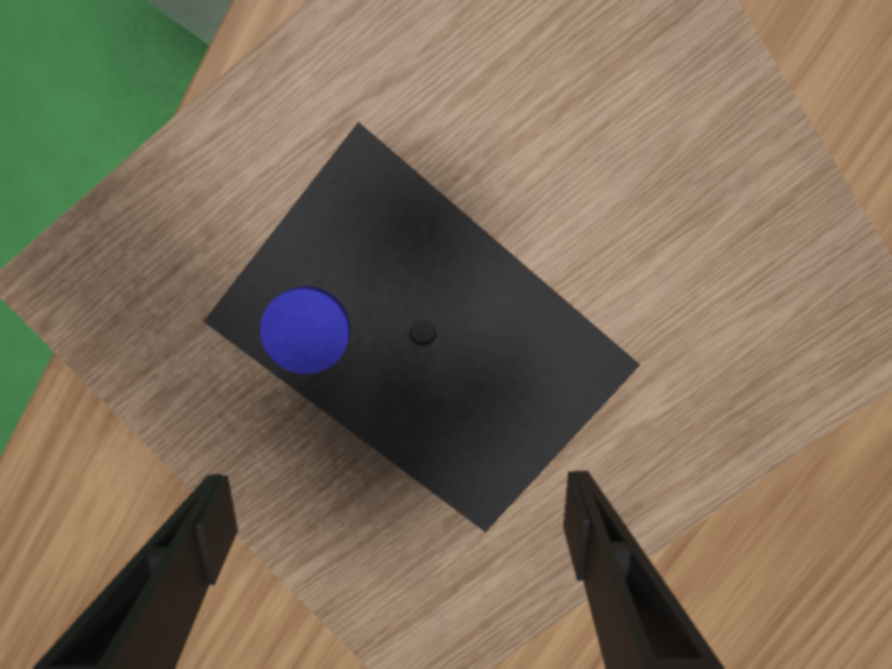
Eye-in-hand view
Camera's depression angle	77 degrees
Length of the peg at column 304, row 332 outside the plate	11 mm
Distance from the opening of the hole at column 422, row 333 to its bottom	10 mm
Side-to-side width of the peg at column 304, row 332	42 mm
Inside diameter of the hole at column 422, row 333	14 mm
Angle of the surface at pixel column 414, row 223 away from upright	90 degrees
